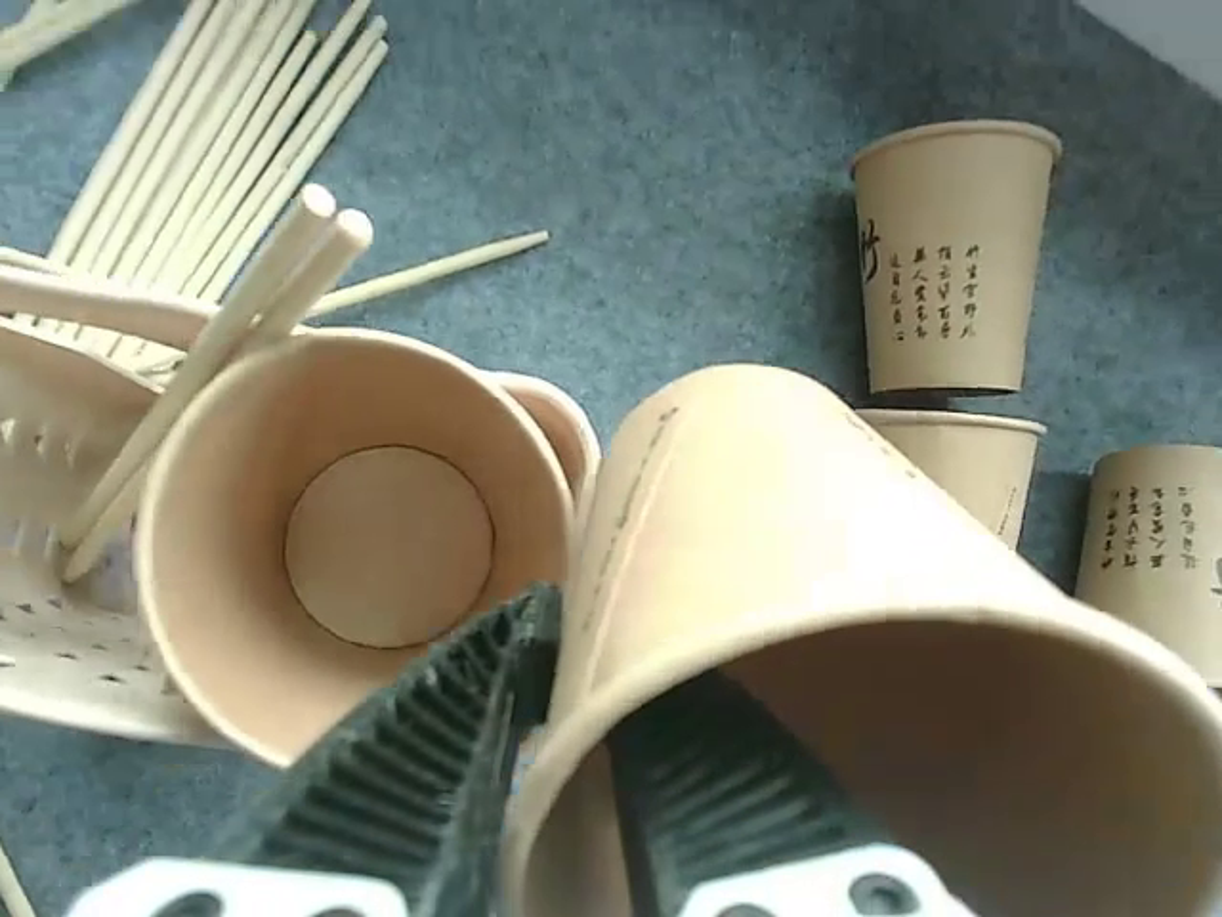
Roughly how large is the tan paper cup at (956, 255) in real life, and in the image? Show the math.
Actual size ≈ 9.1 cm
Edges: (956, 123), (956, 388)
Size in pixels = 388 − 123 = 265 px
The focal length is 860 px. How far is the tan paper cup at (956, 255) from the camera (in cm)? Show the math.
Depth = focal length × actual size / size in pixels = 860 × 9.1 / 265 = 29.5 cm
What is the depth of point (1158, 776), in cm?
10.1
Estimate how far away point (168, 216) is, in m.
0.332
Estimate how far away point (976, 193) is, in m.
0.301
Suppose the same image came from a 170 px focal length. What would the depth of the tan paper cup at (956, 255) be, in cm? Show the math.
Depth = focal length × actual size / size in pixels = 170 × 9.1 / 265 = 5.8 cm
